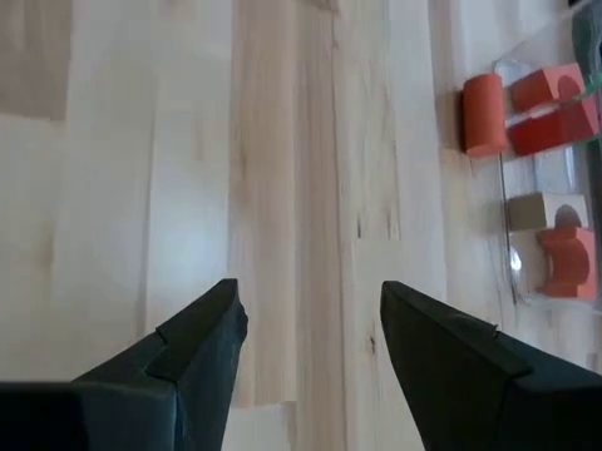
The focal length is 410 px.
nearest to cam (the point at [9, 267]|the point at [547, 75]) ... The point at [9, 267]
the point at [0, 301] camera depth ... 0.170 m
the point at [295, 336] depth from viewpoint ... 0.242 m
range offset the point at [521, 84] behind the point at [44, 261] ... 0.200 m
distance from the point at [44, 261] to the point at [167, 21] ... 0.148 m
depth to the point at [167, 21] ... 0.230 m
